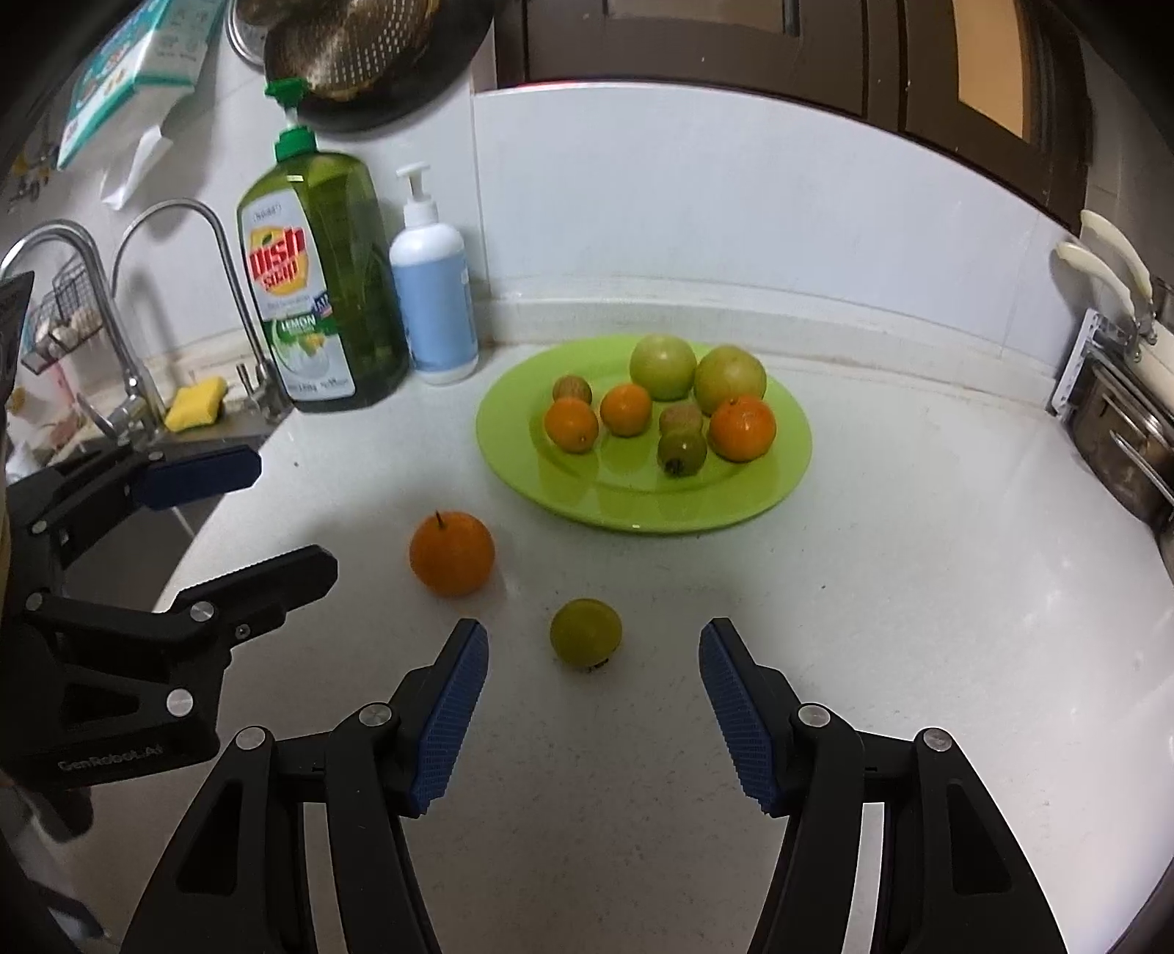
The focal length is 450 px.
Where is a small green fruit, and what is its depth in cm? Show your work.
Location: (585, 633)
Opposite edges: (559, 659), (611, 607)
Apparent size = sqrt((611 - 559)^2 + (659 - 607)^2) = 74 px
Actual size ≈ 3.0 cm
Depth = focal length * actual size / apparent size = 450 * 3.0 / 74 = 18.2 cm
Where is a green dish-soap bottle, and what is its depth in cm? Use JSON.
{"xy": [323, 287], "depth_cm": 26.2}
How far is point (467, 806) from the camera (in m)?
0.142
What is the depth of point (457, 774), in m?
0.151
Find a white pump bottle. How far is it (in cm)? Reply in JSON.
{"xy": [434, 283], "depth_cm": 29.7}
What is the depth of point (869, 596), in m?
0.205
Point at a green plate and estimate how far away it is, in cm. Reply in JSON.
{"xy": [778, 485], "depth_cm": 24.0}
